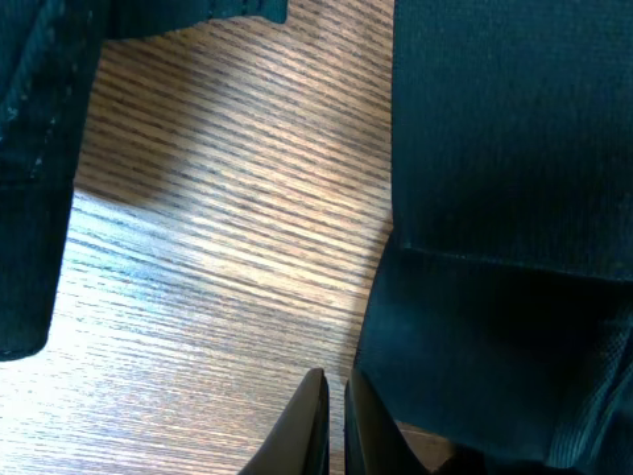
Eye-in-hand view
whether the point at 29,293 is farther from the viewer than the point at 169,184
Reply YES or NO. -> NO
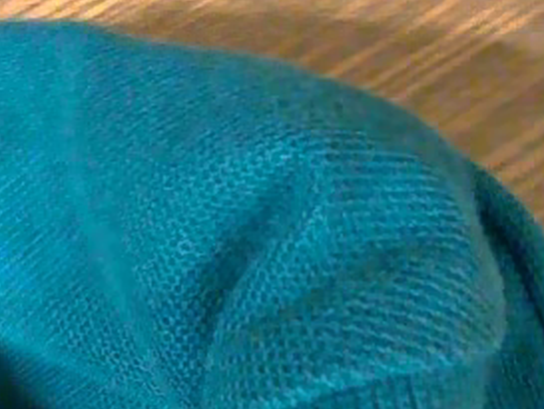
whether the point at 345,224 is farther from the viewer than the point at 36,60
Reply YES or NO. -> NO
